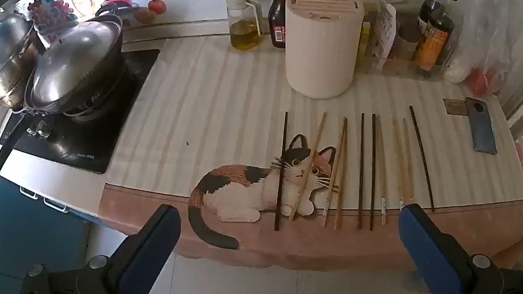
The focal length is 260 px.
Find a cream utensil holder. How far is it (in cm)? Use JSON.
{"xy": [324, 19], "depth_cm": 40.0}
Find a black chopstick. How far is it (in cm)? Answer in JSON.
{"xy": [276, 227], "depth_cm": 41.2}
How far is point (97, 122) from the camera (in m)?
0.53
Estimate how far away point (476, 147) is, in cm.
47.9
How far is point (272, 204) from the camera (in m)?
0.43
